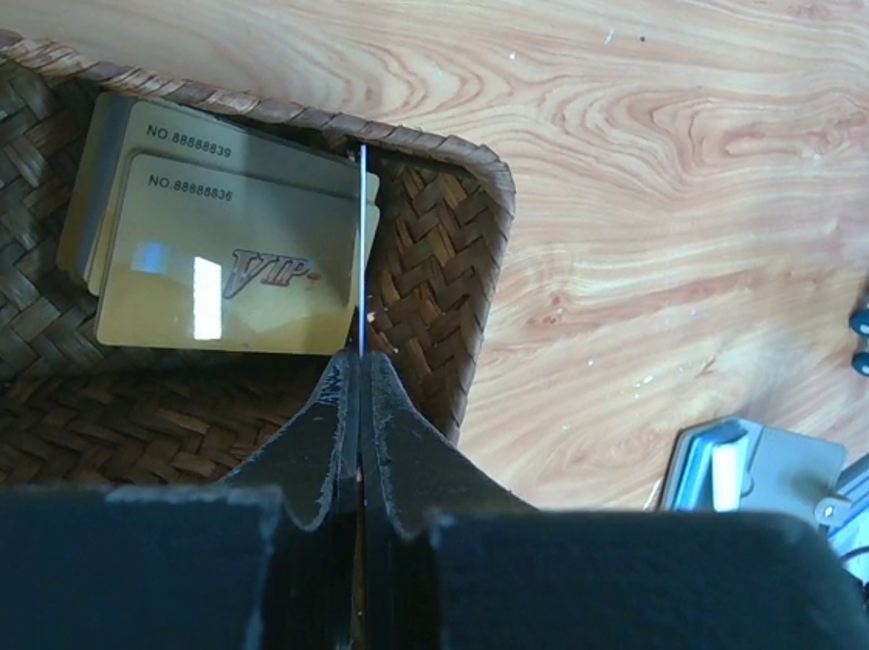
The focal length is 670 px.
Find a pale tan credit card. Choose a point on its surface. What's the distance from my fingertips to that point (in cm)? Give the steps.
Where the fingertips would meet: pixel (360, 363), depth ≈ 14.9 cm
Pale tan credit card: pixel (233, 263), depth ≈ 20.1 cm
Ahead = object depth - fingertip depth = 20.1 - 14.9 = 5.2 cm
Right of the fingertips ≈ -3.9 cm
Down from the fingertips ≈ -2.4 cm
Straight-line distance = √(ahead² + right² + down²) = √(5.2² + (-3.9)² + (-2.4)²) = 6.9 cm
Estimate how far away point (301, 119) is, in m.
0.143
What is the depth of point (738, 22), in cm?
37.0
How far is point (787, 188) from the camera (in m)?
0.463
